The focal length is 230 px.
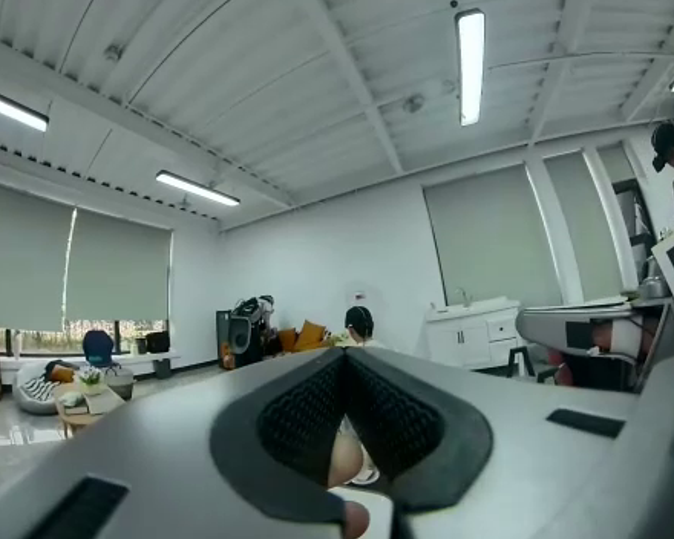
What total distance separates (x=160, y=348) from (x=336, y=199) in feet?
12.547

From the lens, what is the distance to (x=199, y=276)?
4.101 m

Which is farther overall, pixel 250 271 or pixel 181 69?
pixel 250 271

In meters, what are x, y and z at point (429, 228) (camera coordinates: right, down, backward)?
(1.263, -0.534, -2.955)

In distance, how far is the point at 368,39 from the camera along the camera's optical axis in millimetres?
1152

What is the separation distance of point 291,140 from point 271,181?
1.012m

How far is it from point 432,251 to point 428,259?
12.1 centimetres

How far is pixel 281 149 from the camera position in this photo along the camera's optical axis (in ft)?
7.978

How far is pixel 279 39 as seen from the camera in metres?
1.100

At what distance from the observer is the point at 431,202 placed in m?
3.016

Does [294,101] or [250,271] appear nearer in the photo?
[294,101]

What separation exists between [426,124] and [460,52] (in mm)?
1220

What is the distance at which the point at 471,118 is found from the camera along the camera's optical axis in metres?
1.640

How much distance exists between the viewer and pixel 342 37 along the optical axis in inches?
42.88

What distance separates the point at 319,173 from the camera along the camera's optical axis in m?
3.110

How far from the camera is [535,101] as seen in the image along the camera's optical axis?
5.410ft

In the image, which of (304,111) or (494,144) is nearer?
(304,111)

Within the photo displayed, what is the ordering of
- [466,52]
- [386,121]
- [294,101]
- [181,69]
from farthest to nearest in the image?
[386,121], [294,101], [181,69], [466,52]

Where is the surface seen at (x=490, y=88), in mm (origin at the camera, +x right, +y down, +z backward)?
(1522, -1741, -1558)

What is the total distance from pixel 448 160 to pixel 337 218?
1825mm

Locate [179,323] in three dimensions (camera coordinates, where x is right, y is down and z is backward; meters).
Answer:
(-2.738, 1.020, -3.659)

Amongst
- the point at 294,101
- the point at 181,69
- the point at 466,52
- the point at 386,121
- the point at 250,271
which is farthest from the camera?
the point at 250,271

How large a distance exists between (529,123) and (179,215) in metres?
5.724
